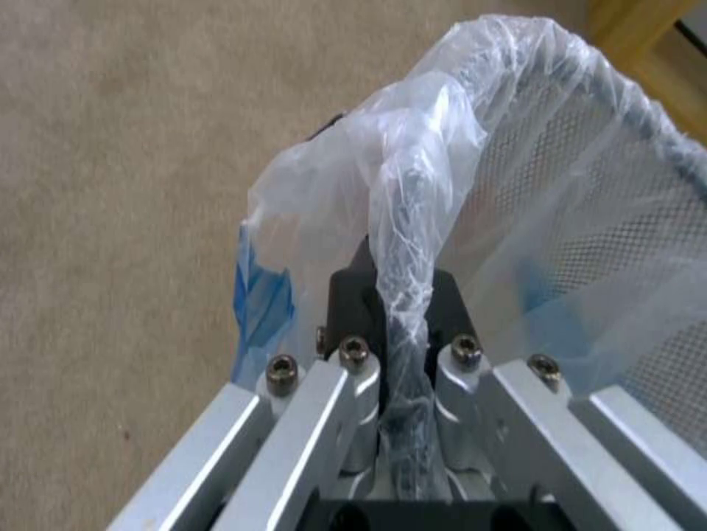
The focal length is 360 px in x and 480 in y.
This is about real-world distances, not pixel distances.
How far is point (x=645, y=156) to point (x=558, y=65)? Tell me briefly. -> Roughly 6.6 centimeters.
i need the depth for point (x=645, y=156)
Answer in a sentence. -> Point (x=645, y=156) sits about 17.3 centimeters away.
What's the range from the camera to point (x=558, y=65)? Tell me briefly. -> Depth: 14.9 centimeters.
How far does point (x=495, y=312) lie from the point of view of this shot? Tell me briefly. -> Close to 23.6 centimeters.
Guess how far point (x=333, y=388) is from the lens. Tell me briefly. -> Roughly 8.2 centimeters.
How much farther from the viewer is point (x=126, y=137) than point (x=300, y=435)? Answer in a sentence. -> I'd say 36.8 centimeters.
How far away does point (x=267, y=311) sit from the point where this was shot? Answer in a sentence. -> The depth is 18.4 centimeters.
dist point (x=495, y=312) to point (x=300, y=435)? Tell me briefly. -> About 19.6 centimeters, straight-line.
